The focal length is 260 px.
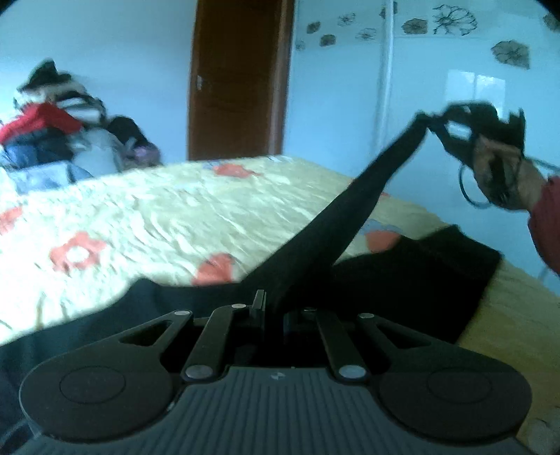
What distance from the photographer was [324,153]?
4.046ft

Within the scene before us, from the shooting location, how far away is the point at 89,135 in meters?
1.454

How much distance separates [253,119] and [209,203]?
7.567 ft

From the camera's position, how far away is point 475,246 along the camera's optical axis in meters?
0.365

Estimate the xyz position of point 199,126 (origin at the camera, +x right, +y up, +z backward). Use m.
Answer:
(-0.737, 1.005, -2.208)

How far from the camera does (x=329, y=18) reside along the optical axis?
96.0 centimetres

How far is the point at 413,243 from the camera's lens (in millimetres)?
343

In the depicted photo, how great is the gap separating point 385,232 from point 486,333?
0.227 m

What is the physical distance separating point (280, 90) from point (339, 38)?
1.751 feet

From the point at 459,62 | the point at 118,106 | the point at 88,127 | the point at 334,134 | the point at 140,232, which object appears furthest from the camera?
the point at 118,106

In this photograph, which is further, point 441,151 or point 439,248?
point 441,151

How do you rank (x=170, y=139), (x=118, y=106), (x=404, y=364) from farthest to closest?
(x=170, y=139) → (x=118, y=106) → (x=404, y=364)

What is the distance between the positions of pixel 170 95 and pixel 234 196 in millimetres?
2118

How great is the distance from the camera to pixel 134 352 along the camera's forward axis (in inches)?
2.46

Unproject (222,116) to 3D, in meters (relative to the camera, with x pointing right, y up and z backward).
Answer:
(-0.540, 1.136, -2.277)

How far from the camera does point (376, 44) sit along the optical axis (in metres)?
0.788

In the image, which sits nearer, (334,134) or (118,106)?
(334,134)

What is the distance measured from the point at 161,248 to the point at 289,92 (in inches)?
55.17

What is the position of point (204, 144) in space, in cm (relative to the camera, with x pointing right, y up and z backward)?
(-70.1, 86.2, -230.5)

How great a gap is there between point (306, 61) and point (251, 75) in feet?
4.184

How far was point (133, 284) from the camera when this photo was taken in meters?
0.216

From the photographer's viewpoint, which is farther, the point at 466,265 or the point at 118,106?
the point at 118,106

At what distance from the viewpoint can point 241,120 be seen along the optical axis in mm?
2389
